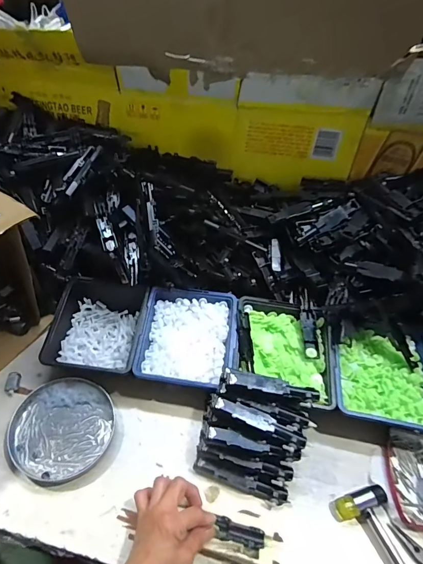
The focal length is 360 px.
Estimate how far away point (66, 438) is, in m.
0.522
